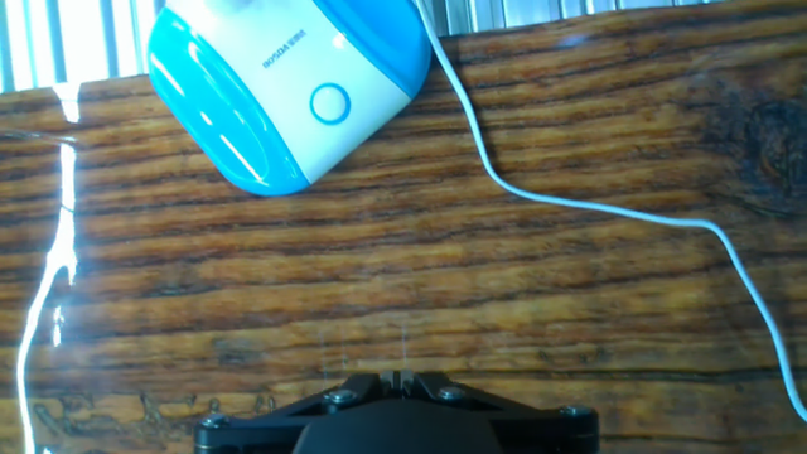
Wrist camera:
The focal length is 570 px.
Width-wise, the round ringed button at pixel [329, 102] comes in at 27 millimetres.
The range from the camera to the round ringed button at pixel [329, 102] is 368 millimetres.
